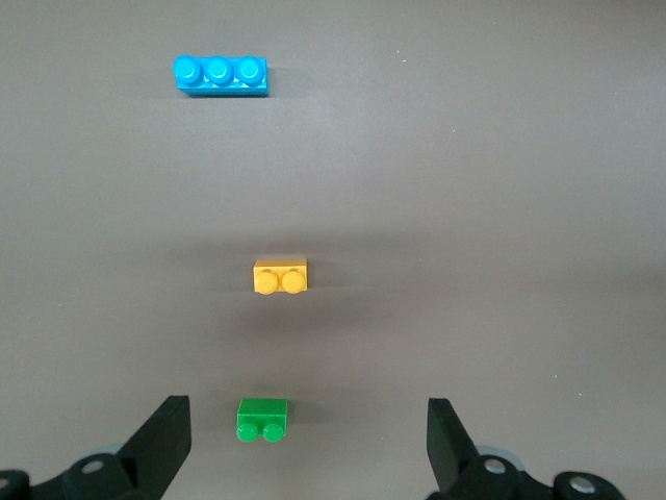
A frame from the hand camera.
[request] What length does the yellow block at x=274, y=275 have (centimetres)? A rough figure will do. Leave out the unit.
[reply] 6
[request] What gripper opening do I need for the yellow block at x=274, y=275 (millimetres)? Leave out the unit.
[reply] 37
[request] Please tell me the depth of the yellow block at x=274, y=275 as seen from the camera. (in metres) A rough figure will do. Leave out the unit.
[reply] 0.47
